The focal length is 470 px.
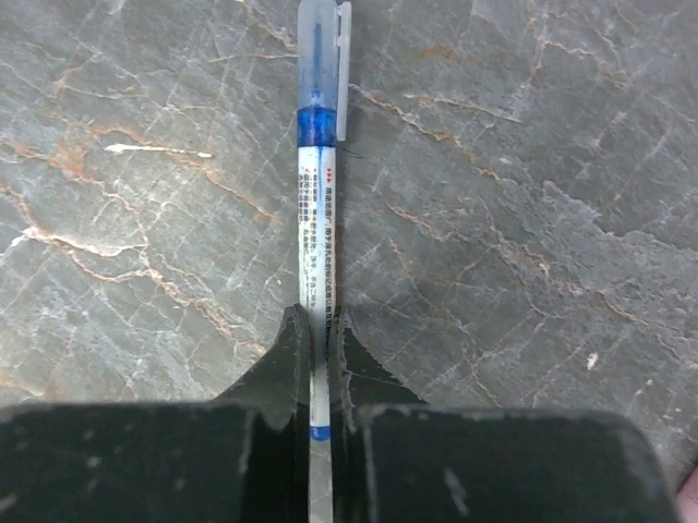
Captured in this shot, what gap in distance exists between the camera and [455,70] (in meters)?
0.14

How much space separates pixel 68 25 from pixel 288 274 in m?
0.10

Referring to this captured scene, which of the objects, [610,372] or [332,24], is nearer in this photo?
[332,24]

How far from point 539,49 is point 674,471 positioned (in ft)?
0.48

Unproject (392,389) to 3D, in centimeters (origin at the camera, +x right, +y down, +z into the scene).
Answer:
(0.8, 2.3, 8.4)

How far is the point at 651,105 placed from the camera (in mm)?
146

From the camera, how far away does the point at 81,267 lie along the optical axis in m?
0.15

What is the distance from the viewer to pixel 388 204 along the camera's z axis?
14.9 centimetres

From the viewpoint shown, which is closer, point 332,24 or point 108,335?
point 332,24

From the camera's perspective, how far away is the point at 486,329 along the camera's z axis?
0.15m

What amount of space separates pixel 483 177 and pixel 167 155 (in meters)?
0.10

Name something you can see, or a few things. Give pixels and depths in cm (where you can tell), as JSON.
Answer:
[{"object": "clear-blue cap", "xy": [321, 65]}, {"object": "white pen", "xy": [316, 207], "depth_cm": 13.9}]

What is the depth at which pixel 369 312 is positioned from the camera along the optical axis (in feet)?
0.51

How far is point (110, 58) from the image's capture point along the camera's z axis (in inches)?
5.62

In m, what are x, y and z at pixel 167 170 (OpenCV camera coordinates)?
(-0.058, -0.029, 0.148)

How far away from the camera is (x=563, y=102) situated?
14.6cm

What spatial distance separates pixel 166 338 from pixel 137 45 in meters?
0.09
